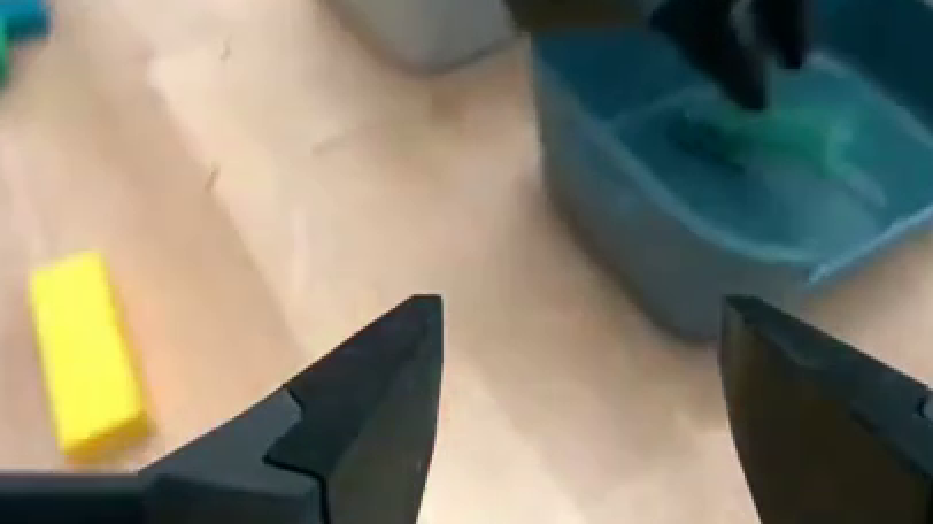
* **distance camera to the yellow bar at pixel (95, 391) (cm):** 24.2
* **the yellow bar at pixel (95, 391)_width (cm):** 2.7
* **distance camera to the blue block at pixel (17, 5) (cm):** 37.2
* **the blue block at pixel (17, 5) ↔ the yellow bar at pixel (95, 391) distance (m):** 0.235
